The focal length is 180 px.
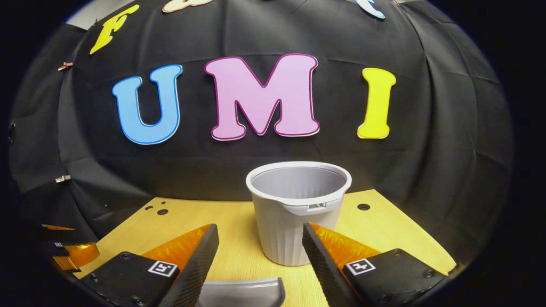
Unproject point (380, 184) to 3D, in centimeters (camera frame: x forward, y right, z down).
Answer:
(62.1, 47.1, 15.1)

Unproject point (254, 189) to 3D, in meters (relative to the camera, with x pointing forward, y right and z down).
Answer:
(0.281, -0.031, 0.069)

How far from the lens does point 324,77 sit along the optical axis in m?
0.473

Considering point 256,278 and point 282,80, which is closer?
point 256,278

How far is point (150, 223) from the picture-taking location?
1.548ft

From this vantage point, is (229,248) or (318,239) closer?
(318,239)

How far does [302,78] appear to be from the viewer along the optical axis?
46.7 cm

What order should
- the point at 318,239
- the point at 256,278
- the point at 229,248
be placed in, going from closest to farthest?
the point at 318,239 < the point at 256,278 < the point at 229,248

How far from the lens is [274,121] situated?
1.676 feet

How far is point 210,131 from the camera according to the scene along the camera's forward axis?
51.8 cm

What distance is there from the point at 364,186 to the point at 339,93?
42.4 cm

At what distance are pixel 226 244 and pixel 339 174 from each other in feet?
1.232

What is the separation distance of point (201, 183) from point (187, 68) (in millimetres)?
468

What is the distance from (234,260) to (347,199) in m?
0.464

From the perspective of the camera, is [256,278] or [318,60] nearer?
[256,278]

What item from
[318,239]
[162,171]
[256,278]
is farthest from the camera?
[162,171]

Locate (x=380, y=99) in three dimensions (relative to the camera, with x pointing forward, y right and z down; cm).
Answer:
(49.4, 38.9, -21.5)

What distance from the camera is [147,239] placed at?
14.94 inches

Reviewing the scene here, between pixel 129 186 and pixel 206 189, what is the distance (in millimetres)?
413

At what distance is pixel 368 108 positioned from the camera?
504 millimetres

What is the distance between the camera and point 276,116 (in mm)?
505

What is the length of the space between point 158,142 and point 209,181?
250mm

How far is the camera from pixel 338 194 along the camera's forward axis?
24.4 centimetres
